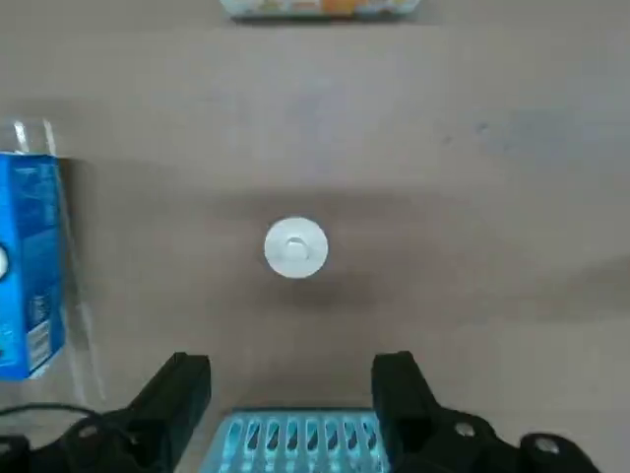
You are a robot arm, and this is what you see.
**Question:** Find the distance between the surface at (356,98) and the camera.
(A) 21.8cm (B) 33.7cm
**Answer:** (B)

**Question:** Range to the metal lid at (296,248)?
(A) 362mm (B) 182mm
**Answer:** (A)

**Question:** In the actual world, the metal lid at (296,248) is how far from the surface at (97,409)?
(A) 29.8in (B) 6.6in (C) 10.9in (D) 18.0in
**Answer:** (C)

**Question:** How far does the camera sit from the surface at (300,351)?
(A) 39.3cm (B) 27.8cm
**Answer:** (A)

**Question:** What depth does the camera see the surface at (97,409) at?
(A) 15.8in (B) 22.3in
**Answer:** (A)

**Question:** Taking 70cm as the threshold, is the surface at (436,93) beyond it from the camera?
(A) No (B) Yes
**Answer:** (A)

